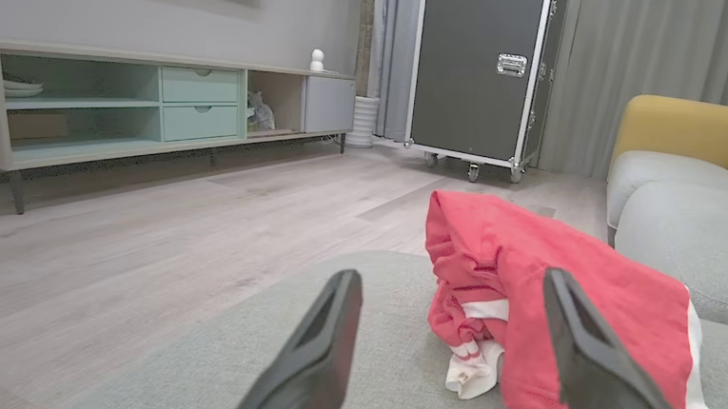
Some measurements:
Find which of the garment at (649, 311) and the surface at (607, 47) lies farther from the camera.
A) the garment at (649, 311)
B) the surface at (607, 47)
B
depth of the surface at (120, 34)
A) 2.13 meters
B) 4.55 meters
A
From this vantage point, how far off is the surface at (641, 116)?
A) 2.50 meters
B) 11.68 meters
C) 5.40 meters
A
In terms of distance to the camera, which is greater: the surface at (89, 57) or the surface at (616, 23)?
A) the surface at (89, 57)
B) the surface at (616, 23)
B
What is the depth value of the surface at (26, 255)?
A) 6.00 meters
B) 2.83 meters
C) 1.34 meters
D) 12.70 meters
C
